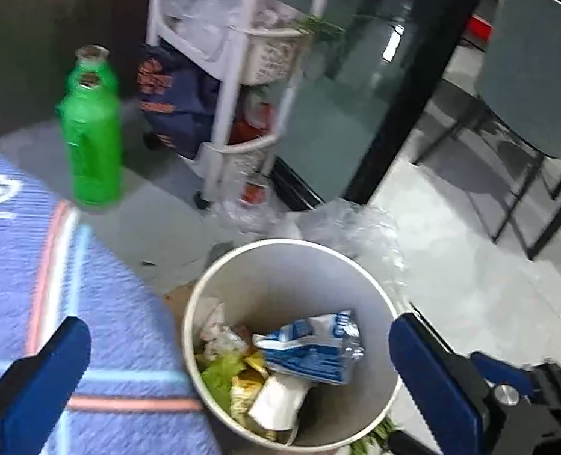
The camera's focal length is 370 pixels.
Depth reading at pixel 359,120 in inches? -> 31.6 inches
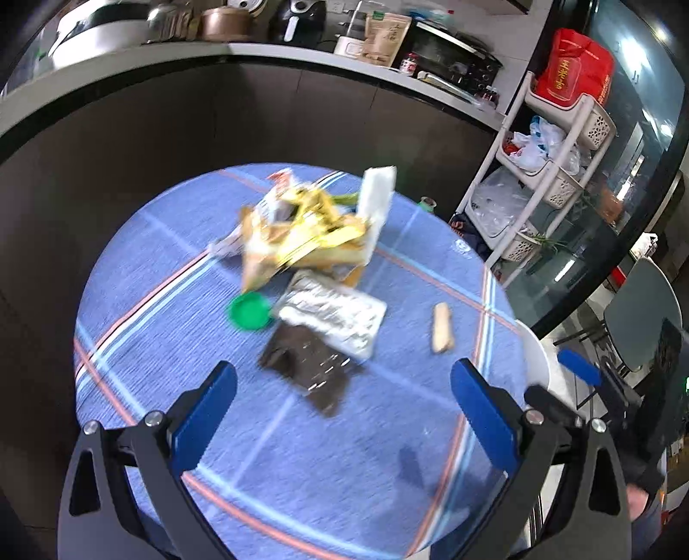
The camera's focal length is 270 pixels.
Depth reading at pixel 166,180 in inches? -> 24.2 inches
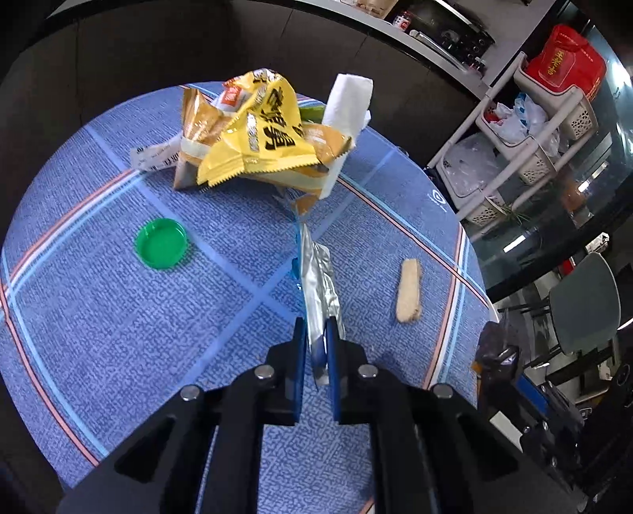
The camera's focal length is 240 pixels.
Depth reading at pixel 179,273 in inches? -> 5.8 inches
